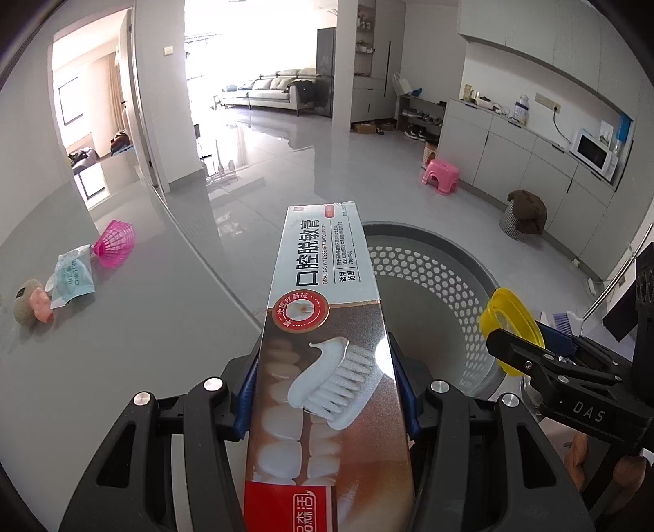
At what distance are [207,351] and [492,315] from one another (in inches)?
8.33

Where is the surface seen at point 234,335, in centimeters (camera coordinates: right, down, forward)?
(-7.6, 5.0, 18.9)

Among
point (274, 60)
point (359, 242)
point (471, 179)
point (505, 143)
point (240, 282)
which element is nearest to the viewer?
point (359, 242)

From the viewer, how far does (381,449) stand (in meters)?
0.064

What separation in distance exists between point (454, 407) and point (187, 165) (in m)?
2.513

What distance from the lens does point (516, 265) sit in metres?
1.350

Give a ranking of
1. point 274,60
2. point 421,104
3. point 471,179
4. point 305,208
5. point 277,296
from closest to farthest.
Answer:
point 277,296, point 305,208, point 471,179, point 421,104, point 274,60

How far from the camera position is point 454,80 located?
7.960 feet

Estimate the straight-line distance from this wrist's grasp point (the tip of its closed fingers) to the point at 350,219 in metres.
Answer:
0.078

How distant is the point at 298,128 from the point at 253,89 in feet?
9.703

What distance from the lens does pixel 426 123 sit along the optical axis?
3.083 m

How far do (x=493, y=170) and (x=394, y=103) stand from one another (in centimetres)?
249.3

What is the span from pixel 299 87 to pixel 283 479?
4691 millimetres

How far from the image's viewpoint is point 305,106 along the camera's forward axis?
3.724 m

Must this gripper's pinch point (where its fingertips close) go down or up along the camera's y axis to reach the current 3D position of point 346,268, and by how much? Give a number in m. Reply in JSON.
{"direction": "up", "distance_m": 0.038}

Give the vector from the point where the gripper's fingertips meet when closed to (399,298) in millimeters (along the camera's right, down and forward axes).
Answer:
(119, 6, 270)

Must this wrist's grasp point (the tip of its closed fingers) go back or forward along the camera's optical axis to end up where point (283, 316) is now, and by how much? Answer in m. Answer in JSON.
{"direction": "back", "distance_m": 0.022}

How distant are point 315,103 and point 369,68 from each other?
55.13 inches

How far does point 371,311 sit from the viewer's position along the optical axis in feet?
0.346

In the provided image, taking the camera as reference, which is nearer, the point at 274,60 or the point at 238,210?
the point at 238,210

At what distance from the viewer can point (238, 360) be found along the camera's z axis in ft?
0.306

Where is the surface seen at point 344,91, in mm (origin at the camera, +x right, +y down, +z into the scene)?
(226, -2479, 2757)

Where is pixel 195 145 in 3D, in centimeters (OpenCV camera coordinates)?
(-121.7, -118.4, 185.7)

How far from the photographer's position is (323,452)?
0.065 meters

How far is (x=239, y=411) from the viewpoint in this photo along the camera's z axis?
0.070 m

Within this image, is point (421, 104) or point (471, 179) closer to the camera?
point (471, 179)

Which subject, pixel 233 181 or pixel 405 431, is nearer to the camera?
pixel 405 431
